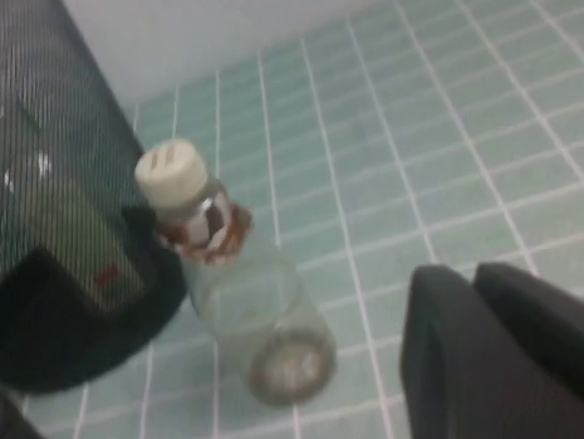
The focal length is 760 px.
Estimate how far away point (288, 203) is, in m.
0.593
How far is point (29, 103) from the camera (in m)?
0.475
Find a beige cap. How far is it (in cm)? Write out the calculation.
Location: (172, 171)
Endpoints: (143, 193), (199, 157)
Apparent span = √((199 - 143)² + (193 - 157)²) = 67 px
Physical span ≈ 3.3 cm
Depth = focal length × physical span / apparent span = 760 × 3.3 / 67 = 37.4 cm
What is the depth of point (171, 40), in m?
0.783
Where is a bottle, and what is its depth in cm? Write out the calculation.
Location: (250, 300)
Endpoints: (191, 296), (276, 246)
Apparent span = √((276 - 191)² + (296 - 246)²) = 99 px
Physical span ≈ 5.2 cm
Depth = focal length × physical span / apparent span = 760 × 5.2 / 99 = 39.9 cm
